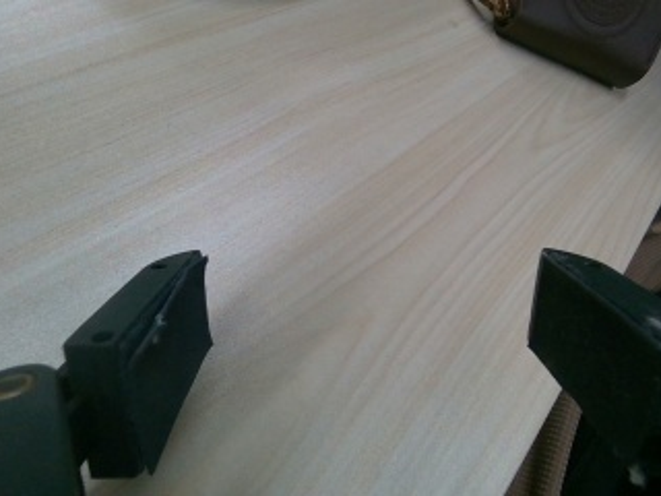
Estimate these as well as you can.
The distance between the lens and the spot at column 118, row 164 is 5.3 in.
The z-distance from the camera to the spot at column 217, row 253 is 5.4 in.
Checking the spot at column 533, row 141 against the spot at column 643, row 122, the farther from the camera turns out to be the spot at column 643, row 122.
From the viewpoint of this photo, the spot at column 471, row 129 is 8.3 in away.
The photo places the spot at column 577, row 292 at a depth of 3.2 in.
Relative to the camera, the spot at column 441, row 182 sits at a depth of 7.4 in.
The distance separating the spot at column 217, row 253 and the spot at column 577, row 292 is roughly 3.8 in.
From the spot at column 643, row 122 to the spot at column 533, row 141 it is 4.5 in.
